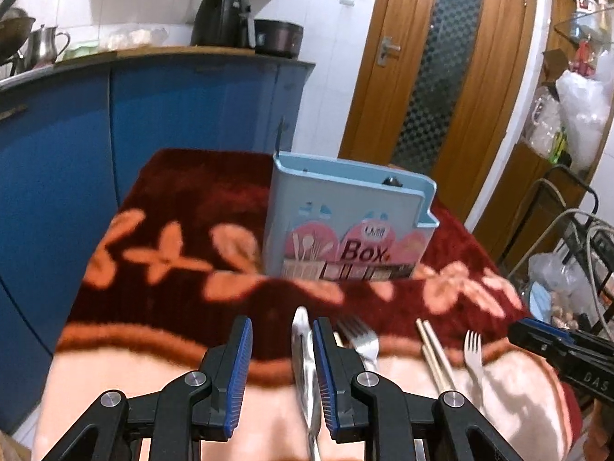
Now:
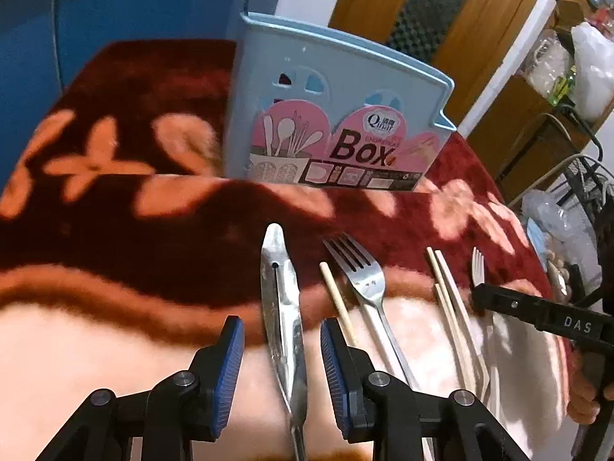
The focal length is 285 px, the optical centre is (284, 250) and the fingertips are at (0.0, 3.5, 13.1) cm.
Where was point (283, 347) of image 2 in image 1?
[305, 385]
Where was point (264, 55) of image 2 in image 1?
[291, 192]
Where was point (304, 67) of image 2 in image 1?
[318, 199]
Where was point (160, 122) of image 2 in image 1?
[215, 231]
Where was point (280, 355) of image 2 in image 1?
[303, 392]
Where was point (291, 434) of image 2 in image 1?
[310, 445]
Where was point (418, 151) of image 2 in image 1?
[407, 247]
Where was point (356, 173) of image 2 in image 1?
[361, 269]
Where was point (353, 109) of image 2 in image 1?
[353, 225]
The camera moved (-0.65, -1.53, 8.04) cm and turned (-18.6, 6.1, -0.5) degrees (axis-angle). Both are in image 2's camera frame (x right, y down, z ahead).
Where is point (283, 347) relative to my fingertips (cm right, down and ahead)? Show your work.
Match in image 1: (305, 385)
Lens distortion: too large to triangulate
Depth by eye ≈ 13.4 cm
Right of the camera = (x - centre x) * depth / focal length = (283 - 284) * 13.4 / 285 = 0.0 cm
Down from the camera = (y - centre y) * depth / focal length = (347 - 250) * 13.4 / 285 = 4.6 cm
Offset = (right, down, depth) - fingertips = (0.0, 4.6, 13.4) - (0.0, 3.5, 13.1) = (0.0, 1.1, 0.3) cm
Between the fingers? maybe
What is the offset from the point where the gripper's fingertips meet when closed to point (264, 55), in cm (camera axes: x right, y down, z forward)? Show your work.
Match in image 1: (291, 192)
Lens distortion: too large to triangulate
Depth by eye ≈ 13.1 cm
Right of the camera ≈ -1.1 cm
Down from the camera ≈ -10.8 cm
Offset = (right, down, depth) - fingertips = (-1.1, -10.8, 13.1) - (0.0, 3.5, 13.1) = (-1.1, -14.3, 0.0) cm
Between the fingers? no
